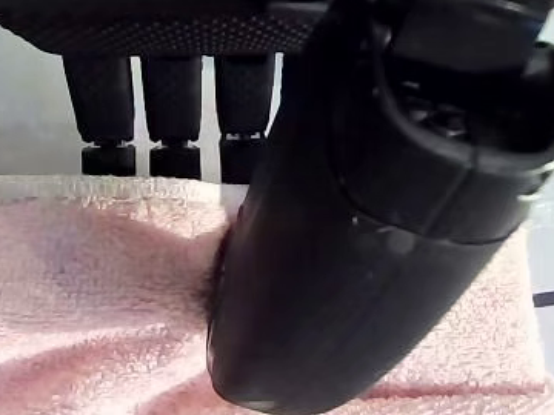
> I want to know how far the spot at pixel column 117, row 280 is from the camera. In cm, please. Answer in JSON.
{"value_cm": 9.6}
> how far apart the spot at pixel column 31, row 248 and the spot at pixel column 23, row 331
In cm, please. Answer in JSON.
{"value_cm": 1.7}
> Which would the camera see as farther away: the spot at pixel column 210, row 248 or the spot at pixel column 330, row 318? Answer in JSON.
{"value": "spot at pixel column 210, row 248"}
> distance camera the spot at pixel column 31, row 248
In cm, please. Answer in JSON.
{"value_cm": 9.3}
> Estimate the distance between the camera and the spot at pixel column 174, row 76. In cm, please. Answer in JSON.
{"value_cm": 10.6}
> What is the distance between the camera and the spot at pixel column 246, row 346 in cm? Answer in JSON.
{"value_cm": 8.0}
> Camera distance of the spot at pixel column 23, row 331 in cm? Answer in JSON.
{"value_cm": 9.3}
